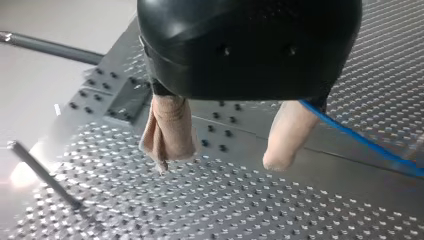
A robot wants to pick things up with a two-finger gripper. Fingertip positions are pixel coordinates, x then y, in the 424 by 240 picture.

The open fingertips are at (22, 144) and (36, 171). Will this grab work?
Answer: Yes

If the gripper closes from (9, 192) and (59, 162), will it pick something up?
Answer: No

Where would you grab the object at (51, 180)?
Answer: [[0, 178], [53, 141]]

